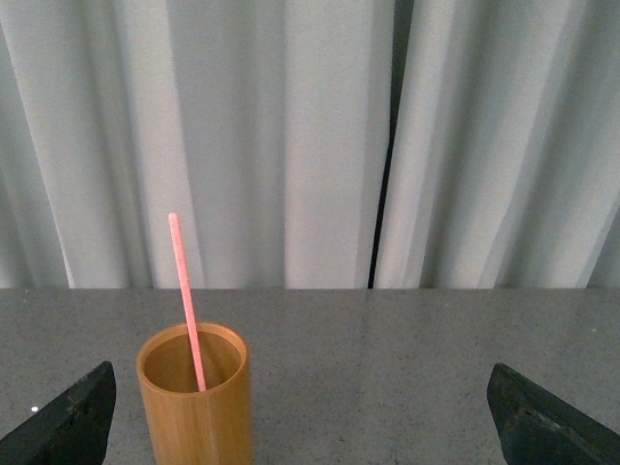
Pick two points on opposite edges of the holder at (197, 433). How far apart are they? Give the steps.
Physical size ≈ 7.6 cm
Edge pixels: (147, 417), (250, 413)
Size in pixels = √((250 − 147)² + (417 − 413)²) = 103 px
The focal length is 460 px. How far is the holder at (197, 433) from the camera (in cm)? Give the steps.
Distance = focal length × physical size / size in pixels = 460 × 7.6 / 103 = 33.9 cm
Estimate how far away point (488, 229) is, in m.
0.604
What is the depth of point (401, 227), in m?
0.604
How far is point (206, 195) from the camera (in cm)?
57.5
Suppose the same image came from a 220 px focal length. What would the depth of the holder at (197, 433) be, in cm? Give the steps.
Distance = focal length × physical size / size in pixels = 220 × 7.6 / 103 = 16.2 cm
